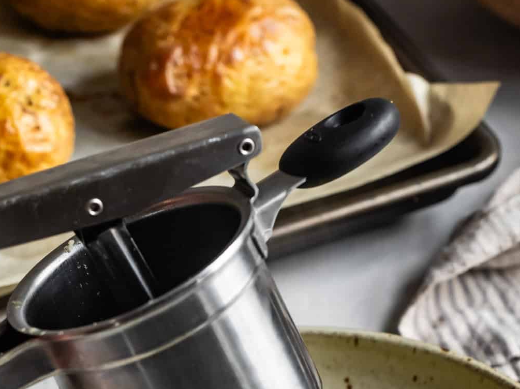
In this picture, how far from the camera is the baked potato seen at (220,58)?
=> about 922 millimetres
